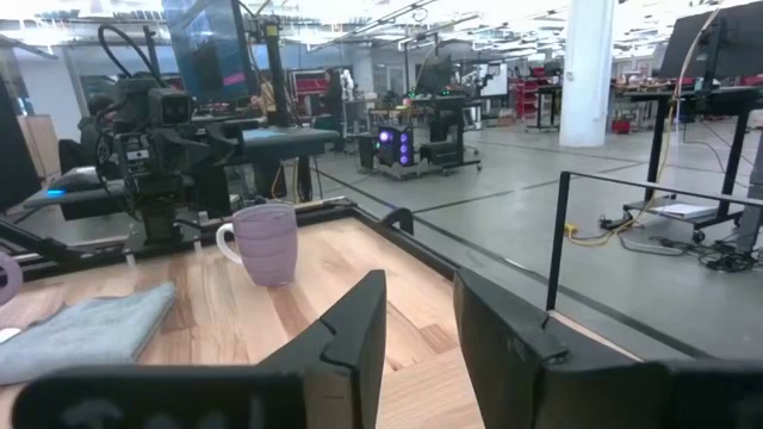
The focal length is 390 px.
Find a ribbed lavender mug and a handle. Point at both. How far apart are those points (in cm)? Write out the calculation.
Ribbed lavender mug: at (264, 227), depth ≈ 51.1 cm
Handle: at (234, 256), depth ≈ 58.3 cm
Gap across the image ≈ 8.2 cm
Depth gap = 58.3 - 51.1 = 7.2 cm
Straight-line distance = sqrt(gap across the image^2 + depth gap^2) = sqrt(8.2^2 + 7.2^2) = 10.9 cm
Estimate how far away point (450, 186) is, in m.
4.497
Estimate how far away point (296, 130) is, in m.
1.317
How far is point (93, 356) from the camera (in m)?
0.385
